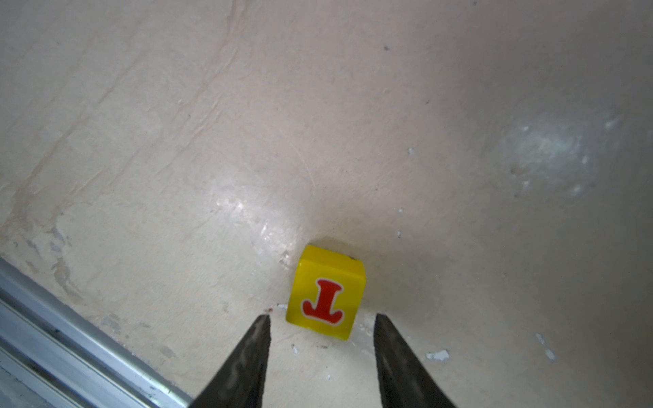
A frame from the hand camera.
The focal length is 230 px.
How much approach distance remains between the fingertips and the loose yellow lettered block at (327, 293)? Close to 0.4 in.
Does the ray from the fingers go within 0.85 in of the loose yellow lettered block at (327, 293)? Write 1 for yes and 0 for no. 1
